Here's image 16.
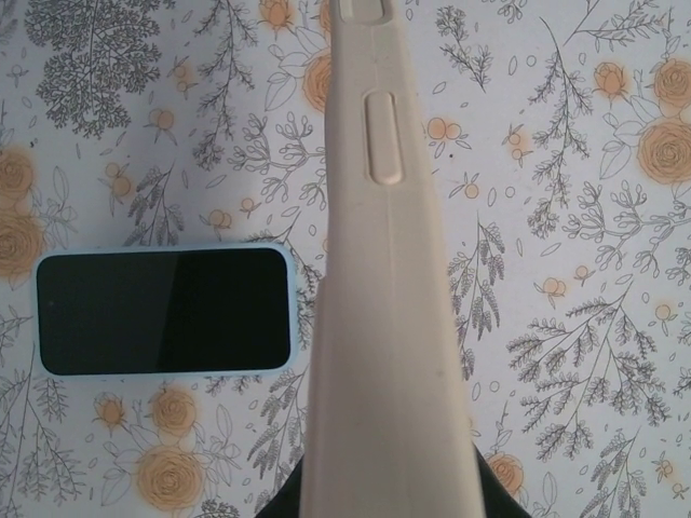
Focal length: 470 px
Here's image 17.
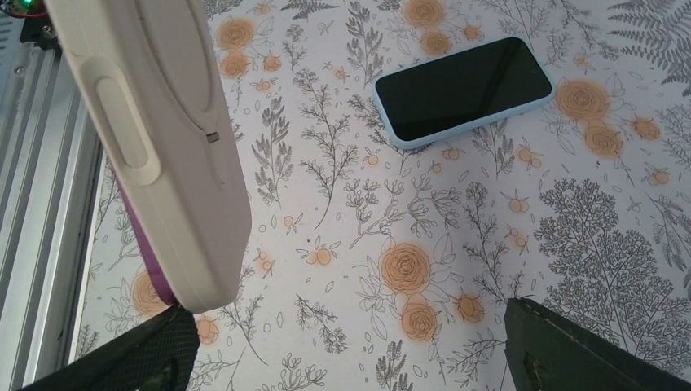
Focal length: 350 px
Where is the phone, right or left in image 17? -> Right.
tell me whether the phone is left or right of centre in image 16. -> Left.
